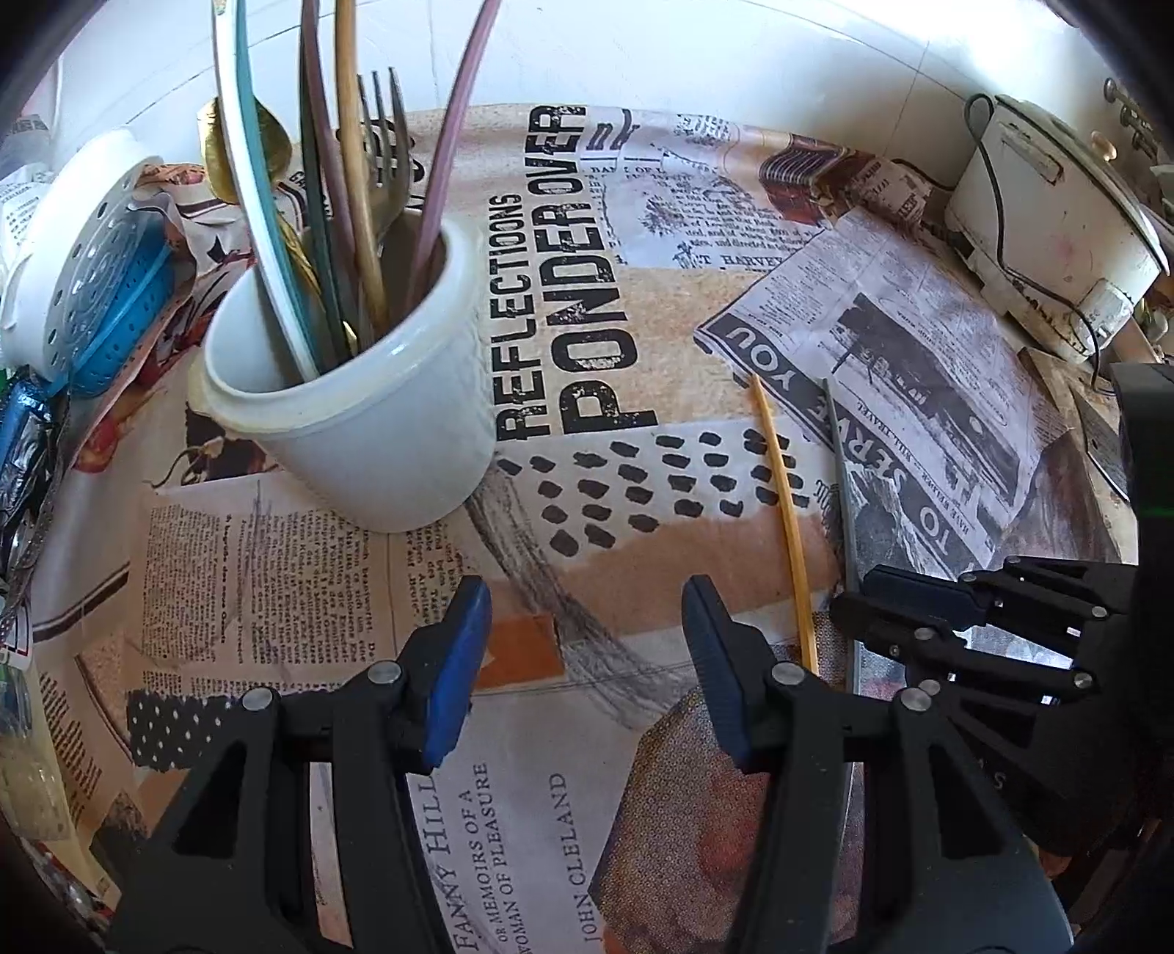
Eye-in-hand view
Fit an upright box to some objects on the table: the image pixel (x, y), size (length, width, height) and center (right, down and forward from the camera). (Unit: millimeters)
white ceramic pot: [395, 437], [90, 64, 93], [-73, -21, 138] mm

